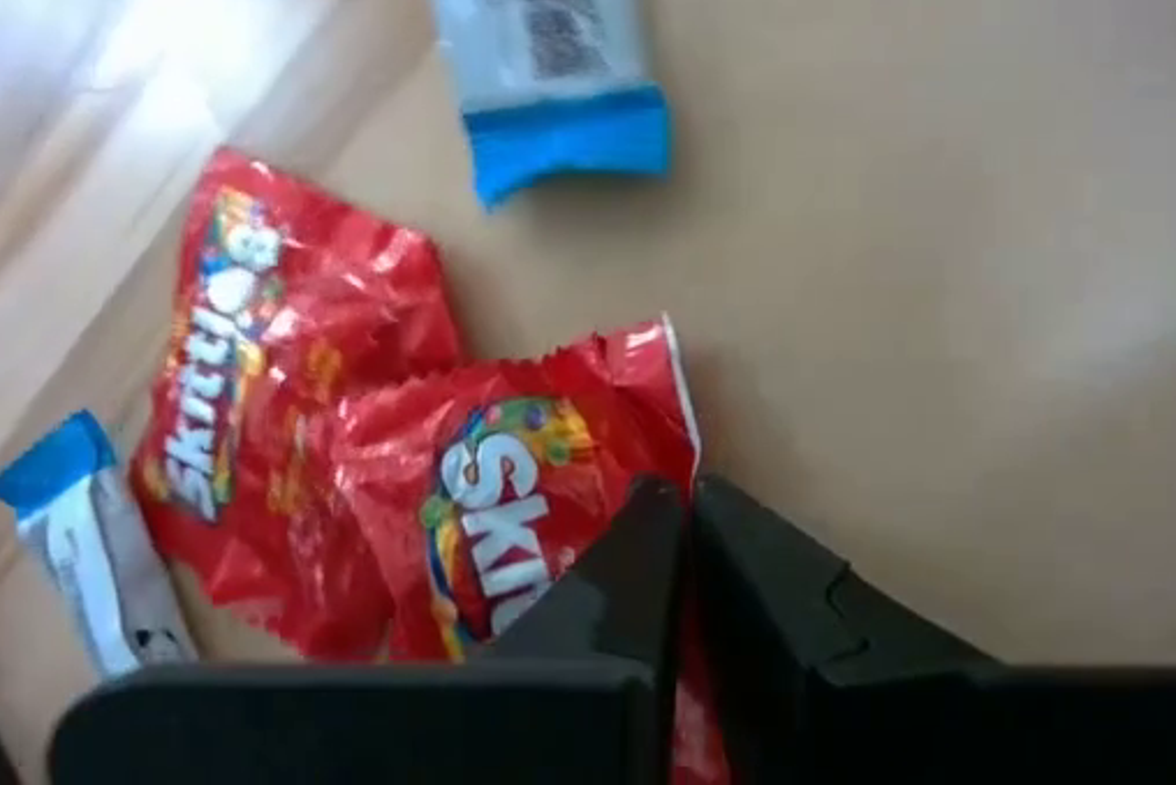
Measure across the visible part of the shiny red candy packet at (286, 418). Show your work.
Physical size: about 8.0 cm
Opposite edges: (234, 611), (346, 204)
Apparent size = sqrt((346 - 234)^2 + (611 - 204)^2) = 422 px
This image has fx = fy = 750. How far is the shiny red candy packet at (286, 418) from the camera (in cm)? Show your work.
Depth = focal length * physical size / apparent size = 750 * 8.0 / 422 = 14.2 cm
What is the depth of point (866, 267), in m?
0.106
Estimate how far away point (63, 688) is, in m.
0.170
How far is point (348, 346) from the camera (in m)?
0.126
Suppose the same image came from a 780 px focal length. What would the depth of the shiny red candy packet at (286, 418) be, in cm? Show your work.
Depth = focal length * physical size / apparent size = 780 * 8.0 / 422 = 14.8 cm
